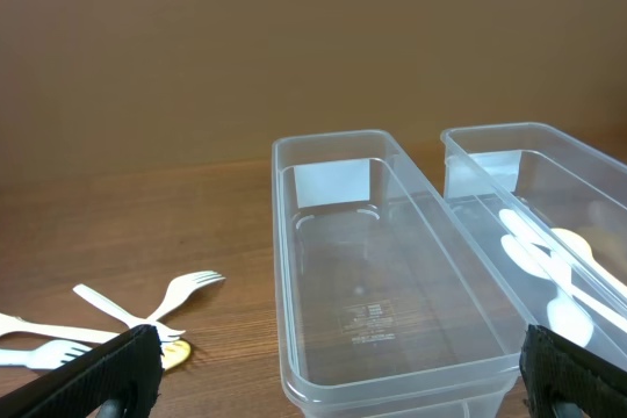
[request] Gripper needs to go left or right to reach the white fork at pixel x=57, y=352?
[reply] left
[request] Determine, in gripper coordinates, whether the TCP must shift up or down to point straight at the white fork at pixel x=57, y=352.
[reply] down
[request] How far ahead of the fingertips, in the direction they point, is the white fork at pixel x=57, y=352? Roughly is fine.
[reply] approximately 14cm
